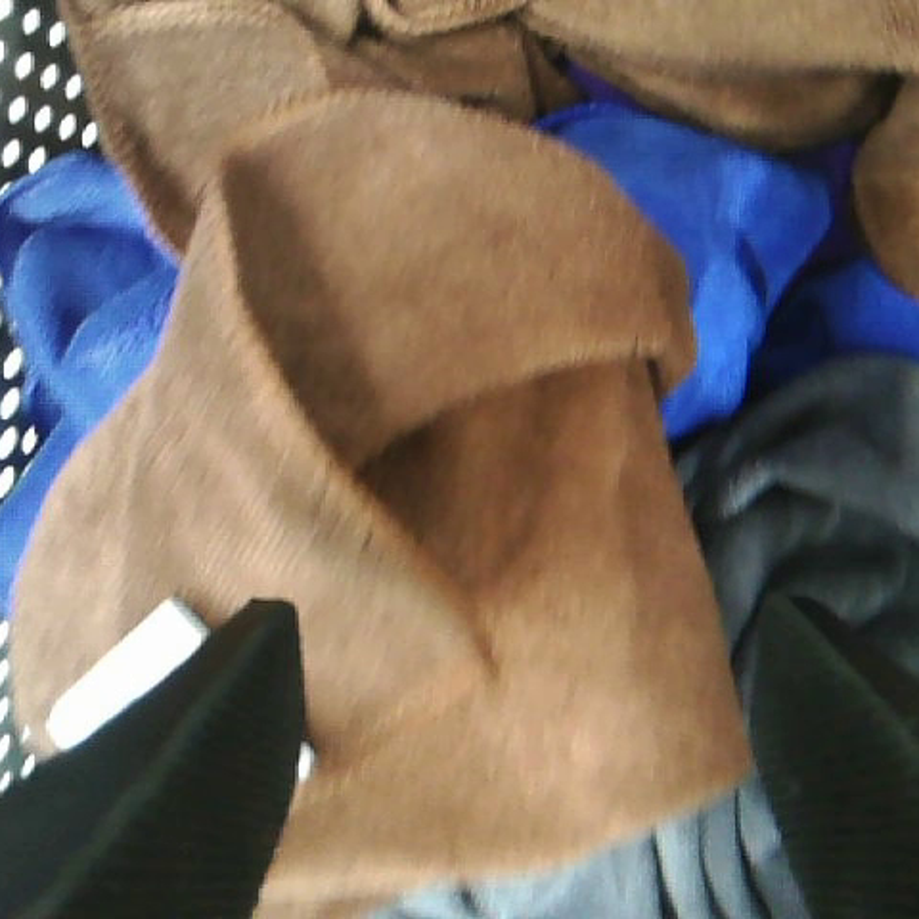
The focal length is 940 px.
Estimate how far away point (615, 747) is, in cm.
18.1
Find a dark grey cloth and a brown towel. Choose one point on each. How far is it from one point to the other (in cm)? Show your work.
Dark grey cloth: at (828, 496), depth ≈ 21.4 cm
Brown towel: at (389, 425), depth ≈ 15.9 cm
Difference across the image ≈ 9.3 cm
Depth difference = 21.4 − 15.9 = 5.5 cm
Distance = √(difference across the image² + depth difference²) = √(9.3² + 5.5²) = 10.8 cm
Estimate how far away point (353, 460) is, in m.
0.16
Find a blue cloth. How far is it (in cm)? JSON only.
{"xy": [75, 257], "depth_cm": 22.2}
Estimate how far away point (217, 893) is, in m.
0.09
